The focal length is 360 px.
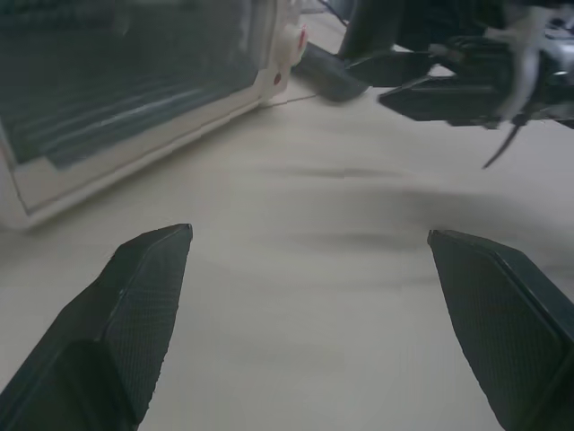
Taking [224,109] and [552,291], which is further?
[224,109]

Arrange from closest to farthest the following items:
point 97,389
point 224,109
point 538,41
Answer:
point 97,389 < point 538,41 < point 224,109

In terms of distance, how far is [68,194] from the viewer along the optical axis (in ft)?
0.71

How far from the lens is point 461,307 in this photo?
0.08 m

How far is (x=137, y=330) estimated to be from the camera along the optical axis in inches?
2.62

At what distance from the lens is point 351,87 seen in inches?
17.69

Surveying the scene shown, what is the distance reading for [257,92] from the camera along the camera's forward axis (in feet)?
1.17

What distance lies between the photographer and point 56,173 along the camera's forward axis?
0.670 ft

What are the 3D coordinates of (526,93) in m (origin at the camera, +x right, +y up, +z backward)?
(0.163, 0.084, -0.239)

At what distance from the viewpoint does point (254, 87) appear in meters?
0.35

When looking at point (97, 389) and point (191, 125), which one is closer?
point (97, 389)

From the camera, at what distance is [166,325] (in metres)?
0.08

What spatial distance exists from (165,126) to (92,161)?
2.46 inches

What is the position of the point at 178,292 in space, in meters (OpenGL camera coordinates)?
(-0.028, -0.020, -0.092)

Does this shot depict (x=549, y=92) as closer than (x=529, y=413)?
No

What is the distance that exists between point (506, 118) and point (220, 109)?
227mm

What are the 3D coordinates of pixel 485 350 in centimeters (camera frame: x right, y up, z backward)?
(4.2, -2.8, -7.4)

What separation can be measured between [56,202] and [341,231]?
0.20 m

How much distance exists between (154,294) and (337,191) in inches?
10.12

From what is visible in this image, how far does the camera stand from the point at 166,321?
0.265ft

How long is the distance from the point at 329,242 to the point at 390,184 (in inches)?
4.19

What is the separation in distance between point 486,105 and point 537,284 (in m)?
0.22

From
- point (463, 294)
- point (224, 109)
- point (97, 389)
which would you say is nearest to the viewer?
point (97, 389)
